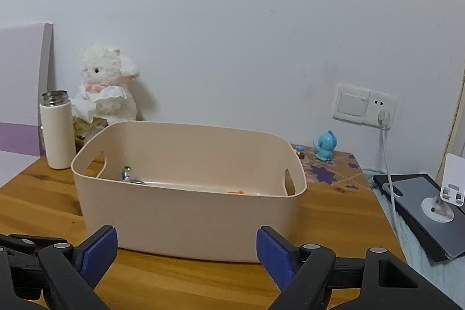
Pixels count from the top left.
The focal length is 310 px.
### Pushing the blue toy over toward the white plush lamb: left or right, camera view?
left

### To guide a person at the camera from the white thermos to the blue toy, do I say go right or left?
right

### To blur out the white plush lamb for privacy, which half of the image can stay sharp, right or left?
right

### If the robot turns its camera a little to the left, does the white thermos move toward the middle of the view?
yes

